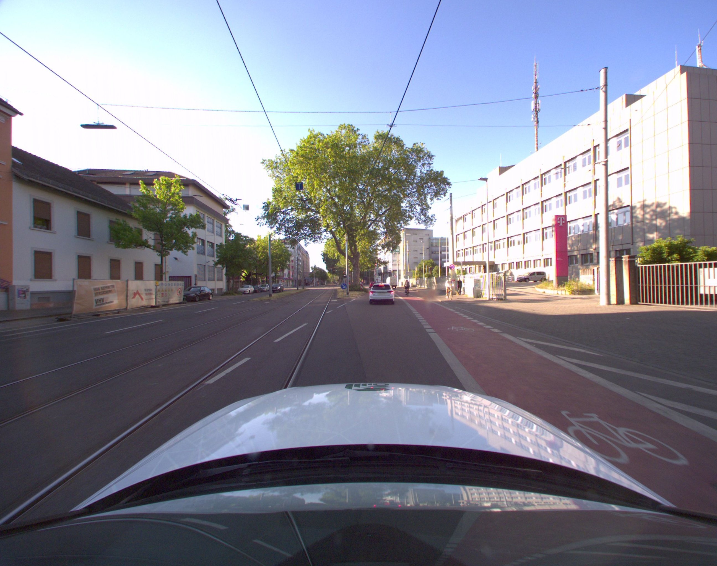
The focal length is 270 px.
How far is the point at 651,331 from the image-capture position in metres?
7.42

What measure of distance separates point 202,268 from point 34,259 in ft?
73.4

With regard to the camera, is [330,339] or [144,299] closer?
[330,339]

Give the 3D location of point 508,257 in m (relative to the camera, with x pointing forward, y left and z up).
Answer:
(55.62, -30.04, 4.78)

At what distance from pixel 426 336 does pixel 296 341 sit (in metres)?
3.52

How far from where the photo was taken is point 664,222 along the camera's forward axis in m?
29.4

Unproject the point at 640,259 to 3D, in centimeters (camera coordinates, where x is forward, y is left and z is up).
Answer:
(1392, -1436, 110)

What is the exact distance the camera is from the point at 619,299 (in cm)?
1359

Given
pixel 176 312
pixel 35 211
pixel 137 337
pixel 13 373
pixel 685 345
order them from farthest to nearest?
1. pixel 35 211
2. pixel 176 312
3. pixel 137 337
4. pixel 685 345
5. pixel 13 373

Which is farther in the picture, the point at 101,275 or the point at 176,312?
the point at 101,275

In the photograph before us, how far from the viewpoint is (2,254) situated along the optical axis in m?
15.2

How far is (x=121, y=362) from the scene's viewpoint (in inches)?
215

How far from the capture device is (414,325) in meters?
9.40

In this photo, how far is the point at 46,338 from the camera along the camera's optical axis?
829 cm

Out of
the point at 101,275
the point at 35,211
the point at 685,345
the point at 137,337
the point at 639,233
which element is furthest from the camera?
the point at 639,233

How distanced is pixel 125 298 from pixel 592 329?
22.7 metres

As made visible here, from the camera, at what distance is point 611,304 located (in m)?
13.4

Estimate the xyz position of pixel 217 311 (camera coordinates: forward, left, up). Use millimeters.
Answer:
(15252, 8316, -1714)

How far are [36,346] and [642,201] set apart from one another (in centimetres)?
4922

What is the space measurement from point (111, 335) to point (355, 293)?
24543 millimetres

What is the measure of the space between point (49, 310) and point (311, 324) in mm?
18208

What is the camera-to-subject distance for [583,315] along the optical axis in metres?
10.7

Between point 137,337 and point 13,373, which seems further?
point 137,337
